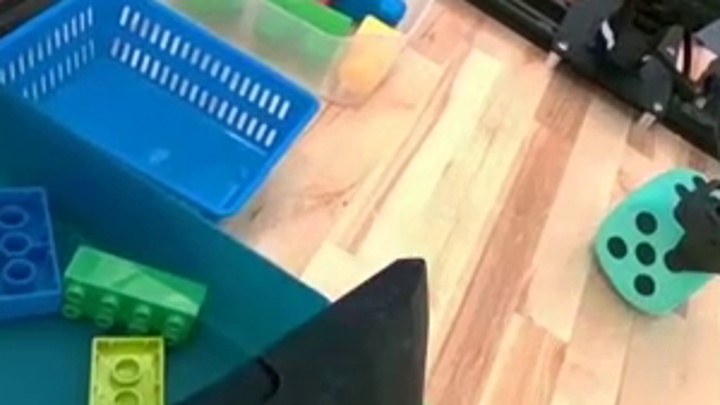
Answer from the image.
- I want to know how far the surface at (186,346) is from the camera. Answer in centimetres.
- About 43.7 centimeters from the camera.
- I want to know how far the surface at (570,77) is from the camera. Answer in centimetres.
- About 70.2 centimeters from the camera.
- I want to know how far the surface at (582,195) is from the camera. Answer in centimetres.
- About 61.2 centimeters from the camera.
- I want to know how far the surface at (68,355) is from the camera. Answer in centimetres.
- About 41.5 centimeters from the camera.
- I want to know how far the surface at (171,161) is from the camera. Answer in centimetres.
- About 50.3 centimeters from the camera.
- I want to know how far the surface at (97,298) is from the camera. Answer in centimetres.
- About 41.2 centimeters from the camera.
